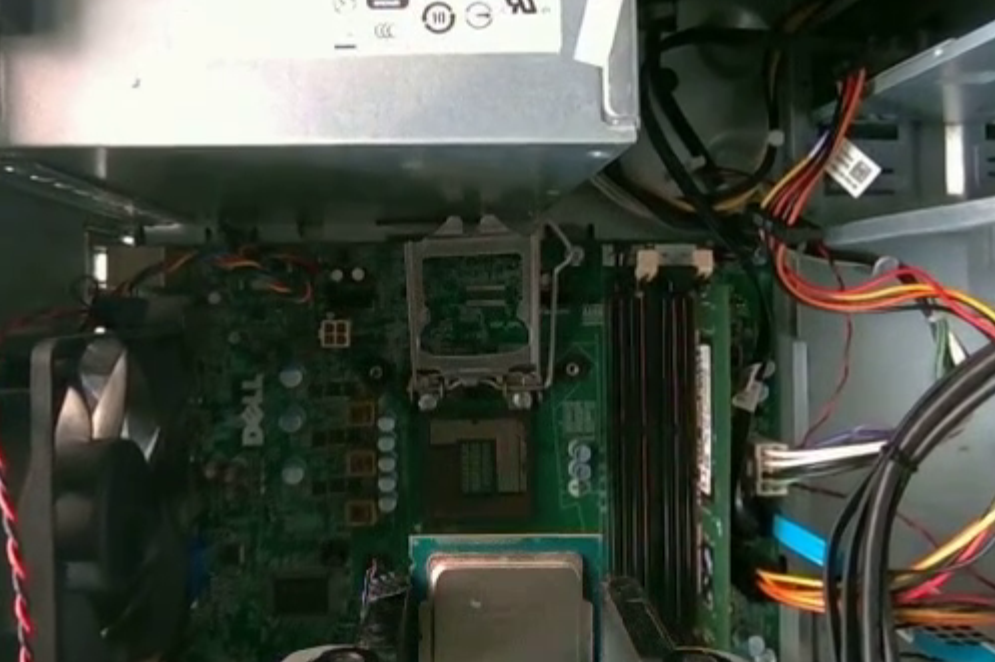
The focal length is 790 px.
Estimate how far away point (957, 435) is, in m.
0.329
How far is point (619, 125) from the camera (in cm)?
16.5
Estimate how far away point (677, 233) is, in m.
0.316
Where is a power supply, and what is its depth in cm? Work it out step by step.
Position in the image: (305, 3)
Edges: (33, 12), (629, 12)
Span in pixels = 629 - 33 = 596 px
True span ≈ 12.2 cm
Depth = focal length * true span / span in pixels = 790 * 12.2 / 596 = 16.2 cm
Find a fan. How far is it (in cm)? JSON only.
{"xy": [101, 503], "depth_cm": 18.7}
